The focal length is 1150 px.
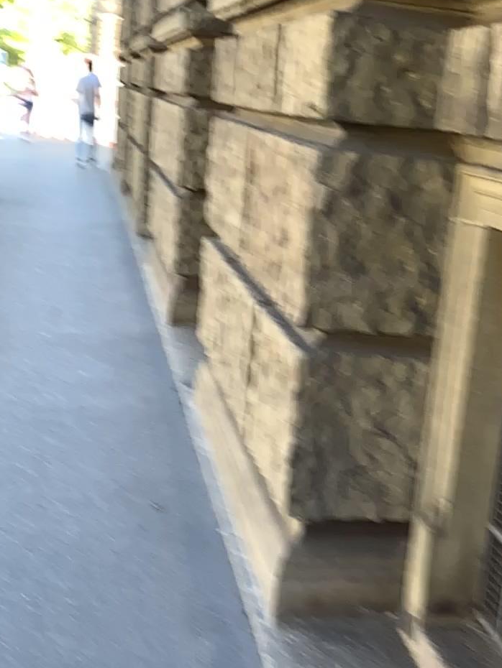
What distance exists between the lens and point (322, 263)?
2883 millimetres

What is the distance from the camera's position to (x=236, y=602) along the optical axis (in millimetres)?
3184

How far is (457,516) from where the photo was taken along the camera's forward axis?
9.71 ft

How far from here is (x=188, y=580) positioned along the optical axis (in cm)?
331

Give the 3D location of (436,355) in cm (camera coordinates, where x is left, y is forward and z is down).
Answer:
(-47, 289, 5)

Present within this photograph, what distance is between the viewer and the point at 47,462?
4.23 m

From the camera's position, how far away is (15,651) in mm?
2841

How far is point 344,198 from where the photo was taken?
2.82 meters

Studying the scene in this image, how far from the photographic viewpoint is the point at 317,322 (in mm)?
2922

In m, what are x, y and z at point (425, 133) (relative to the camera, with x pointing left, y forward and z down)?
(-0.42, 2.80, -0.49)

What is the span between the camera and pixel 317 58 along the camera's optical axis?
3.06m
